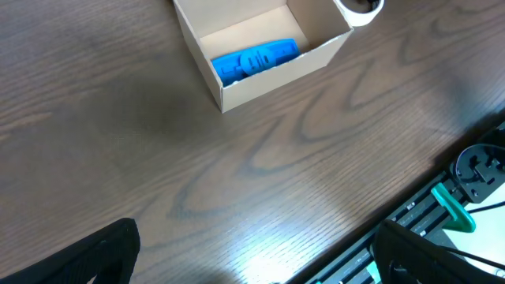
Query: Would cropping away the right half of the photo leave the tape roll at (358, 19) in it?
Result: no
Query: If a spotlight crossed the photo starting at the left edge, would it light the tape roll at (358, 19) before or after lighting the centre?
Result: after
